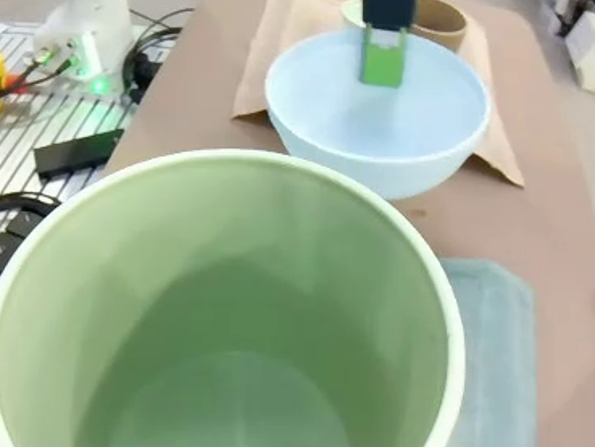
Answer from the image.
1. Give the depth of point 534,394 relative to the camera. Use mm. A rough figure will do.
500 millimetres
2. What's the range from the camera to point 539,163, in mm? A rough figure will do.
730 millimetres
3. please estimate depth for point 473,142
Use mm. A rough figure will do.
278 millimetres
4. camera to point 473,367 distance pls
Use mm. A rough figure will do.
505 millimetres
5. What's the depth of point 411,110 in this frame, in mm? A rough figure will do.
323 millimetres
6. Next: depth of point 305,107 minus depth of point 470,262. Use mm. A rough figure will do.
-242 millimetres
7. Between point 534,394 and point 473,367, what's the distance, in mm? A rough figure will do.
68 millimetres
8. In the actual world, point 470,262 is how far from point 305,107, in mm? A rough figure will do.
312 millimetres
